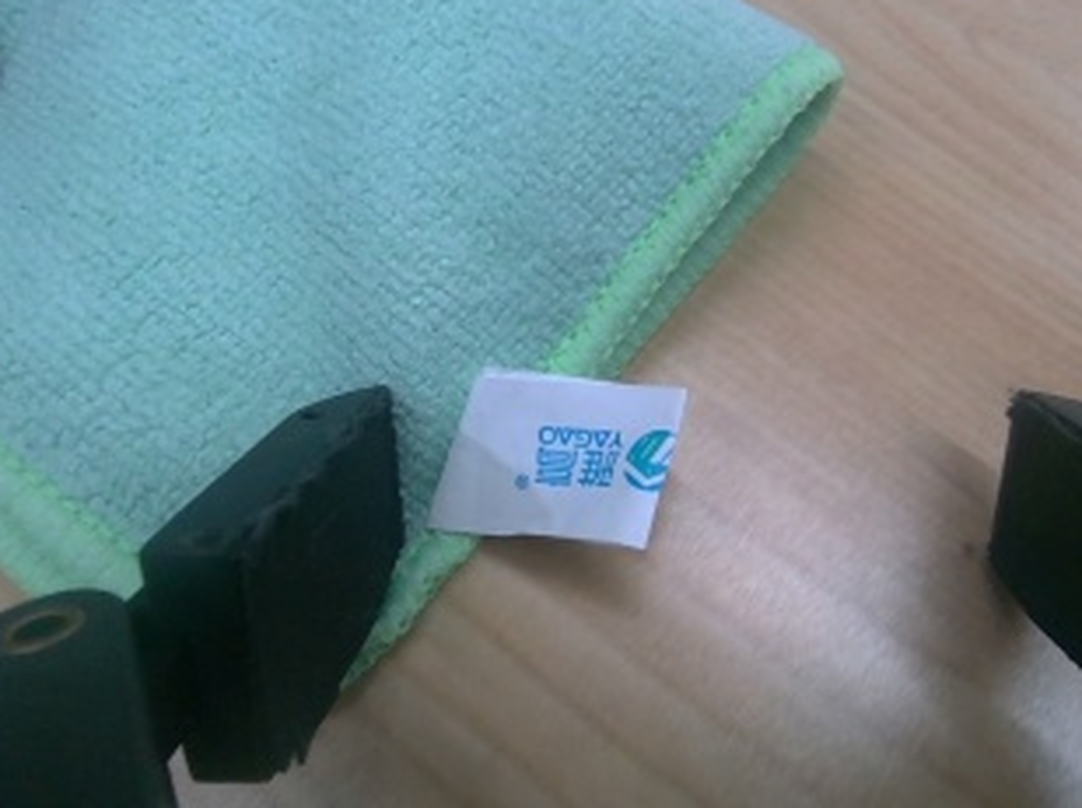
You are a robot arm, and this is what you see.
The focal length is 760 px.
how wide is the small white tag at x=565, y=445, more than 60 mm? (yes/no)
no
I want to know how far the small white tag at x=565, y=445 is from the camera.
89 mm
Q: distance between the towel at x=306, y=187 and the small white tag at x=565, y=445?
51 mm
